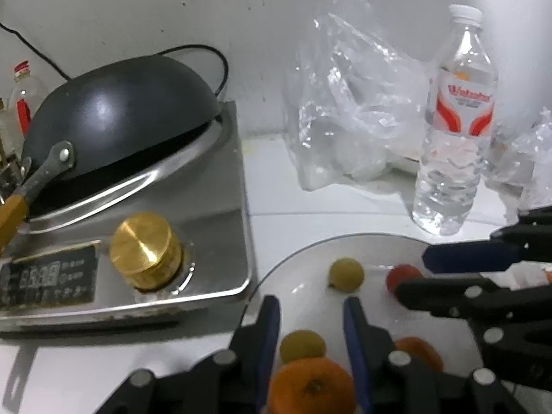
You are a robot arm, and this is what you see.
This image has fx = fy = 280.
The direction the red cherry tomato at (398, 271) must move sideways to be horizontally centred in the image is left.
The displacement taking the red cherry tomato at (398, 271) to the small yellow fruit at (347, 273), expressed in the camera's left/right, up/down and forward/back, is 0.038 m left, 0.001 m down and 0.002 m forward.
